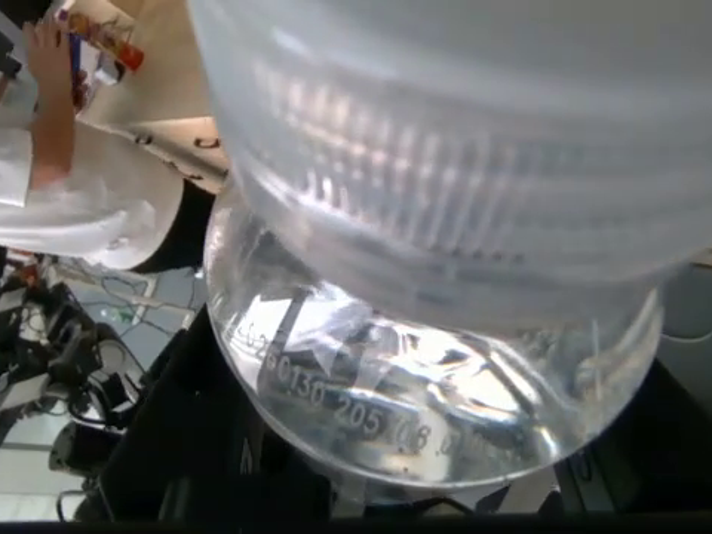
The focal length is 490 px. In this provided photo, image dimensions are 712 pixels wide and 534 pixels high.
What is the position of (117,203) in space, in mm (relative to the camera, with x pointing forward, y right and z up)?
(1289, -641, 170)

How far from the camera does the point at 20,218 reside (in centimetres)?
116.7

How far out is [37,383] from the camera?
1.272 metres

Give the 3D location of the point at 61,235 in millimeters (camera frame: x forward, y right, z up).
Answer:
(1234, -762, 83)

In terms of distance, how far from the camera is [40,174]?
113.7cm

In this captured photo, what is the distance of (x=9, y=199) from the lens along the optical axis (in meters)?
1.117

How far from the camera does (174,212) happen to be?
1402mm

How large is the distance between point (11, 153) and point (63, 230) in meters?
0.221

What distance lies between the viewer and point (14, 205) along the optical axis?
114.6 centimetres

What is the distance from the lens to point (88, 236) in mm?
1275

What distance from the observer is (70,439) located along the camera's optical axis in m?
0.579

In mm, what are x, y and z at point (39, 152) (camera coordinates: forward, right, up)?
(1125, -750, 273)

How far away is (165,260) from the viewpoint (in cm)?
146.1
